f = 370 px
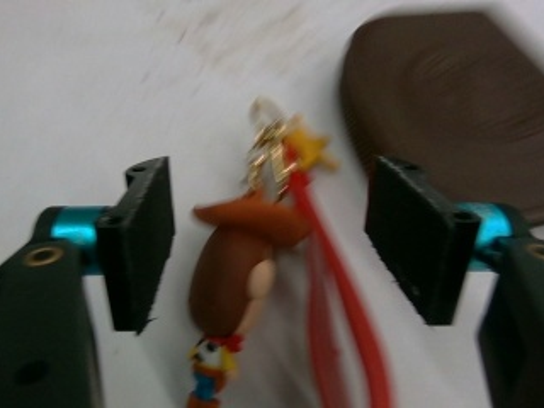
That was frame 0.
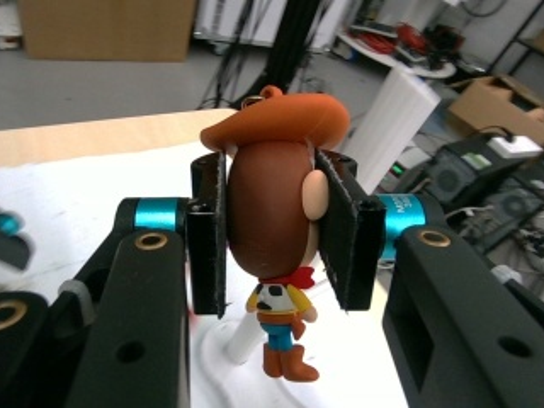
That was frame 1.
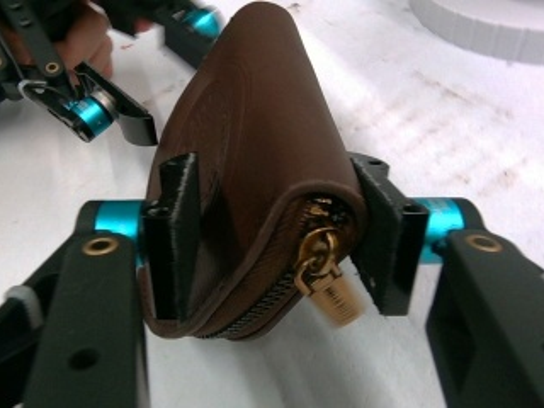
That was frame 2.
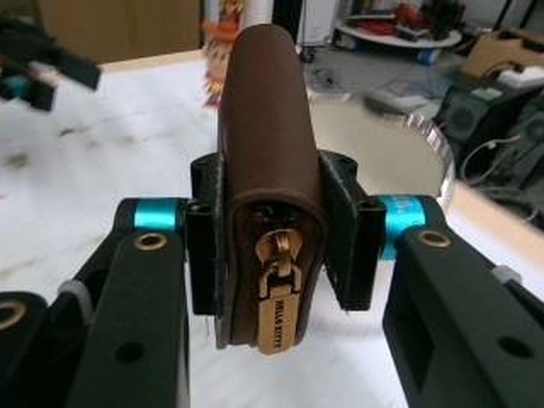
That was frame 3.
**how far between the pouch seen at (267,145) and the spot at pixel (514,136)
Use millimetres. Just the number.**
1653

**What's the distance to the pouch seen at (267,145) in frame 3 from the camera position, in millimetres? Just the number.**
106

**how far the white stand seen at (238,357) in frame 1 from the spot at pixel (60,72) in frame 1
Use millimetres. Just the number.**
1659

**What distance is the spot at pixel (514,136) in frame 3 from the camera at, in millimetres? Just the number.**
1466

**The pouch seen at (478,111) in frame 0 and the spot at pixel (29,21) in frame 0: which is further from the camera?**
spot at pixel (29,21) in frame 0

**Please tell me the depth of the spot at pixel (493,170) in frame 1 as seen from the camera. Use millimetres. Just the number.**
1333

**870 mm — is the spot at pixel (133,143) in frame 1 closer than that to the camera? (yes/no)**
Yes.

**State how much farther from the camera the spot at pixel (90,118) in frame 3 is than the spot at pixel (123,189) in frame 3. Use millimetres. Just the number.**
90

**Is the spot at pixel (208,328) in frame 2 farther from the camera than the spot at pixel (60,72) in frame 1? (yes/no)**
No.

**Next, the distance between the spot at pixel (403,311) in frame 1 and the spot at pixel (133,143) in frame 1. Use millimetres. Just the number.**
431

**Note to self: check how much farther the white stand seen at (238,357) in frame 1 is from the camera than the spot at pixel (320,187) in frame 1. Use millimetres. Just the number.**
173

